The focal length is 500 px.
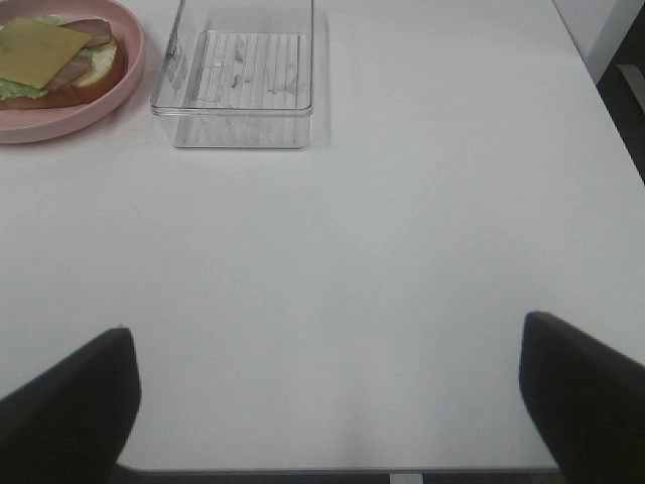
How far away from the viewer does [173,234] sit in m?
0.40

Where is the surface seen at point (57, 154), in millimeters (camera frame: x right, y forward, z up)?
(-229, 440, 60)

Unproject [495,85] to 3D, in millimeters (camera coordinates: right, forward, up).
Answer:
(170, 501, 137)

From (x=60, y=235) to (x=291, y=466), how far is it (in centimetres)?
24.6

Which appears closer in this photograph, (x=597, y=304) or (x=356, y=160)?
(x=597, y=304)

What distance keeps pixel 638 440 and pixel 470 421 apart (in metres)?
0.26

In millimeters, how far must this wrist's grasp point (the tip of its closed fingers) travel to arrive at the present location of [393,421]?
222

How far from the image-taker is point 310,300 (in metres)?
0.36

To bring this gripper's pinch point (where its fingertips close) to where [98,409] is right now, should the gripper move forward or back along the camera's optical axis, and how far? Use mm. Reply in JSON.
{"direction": "back", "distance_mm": 20}

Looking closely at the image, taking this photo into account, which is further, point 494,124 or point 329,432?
point 494,124

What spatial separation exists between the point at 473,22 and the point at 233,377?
1.490 ft

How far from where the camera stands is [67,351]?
0.34m

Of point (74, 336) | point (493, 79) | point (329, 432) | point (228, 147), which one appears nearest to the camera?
point (329, 432)

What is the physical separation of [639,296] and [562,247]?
6.1cm

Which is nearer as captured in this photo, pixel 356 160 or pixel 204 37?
pixel 356 160

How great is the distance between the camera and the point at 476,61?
522 mm

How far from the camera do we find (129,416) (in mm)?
114

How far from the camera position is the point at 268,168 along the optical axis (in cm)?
43.5

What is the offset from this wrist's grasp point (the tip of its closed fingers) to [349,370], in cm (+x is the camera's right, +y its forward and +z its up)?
(1.7, 21.5, -6.6)

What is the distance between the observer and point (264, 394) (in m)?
0.33

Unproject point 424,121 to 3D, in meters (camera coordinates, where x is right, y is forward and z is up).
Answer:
(0.095, 0.470, 0.095)

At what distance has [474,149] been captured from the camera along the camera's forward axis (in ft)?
1.48

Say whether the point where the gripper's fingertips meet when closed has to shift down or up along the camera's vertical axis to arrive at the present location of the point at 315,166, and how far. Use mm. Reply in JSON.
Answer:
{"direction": "up", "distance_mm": 81}

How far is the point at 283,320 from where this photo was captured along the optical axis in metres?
0.35

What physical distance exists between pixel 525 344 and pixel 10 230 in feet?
1.31

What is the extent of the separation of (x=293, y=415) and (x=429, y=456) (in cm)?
8.6

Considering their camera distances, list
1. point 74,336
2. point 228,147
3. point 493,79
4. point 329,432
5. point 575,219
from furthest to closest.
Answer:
point 493,79
point 228,147
point 575,219
point 74,336
point 329,432
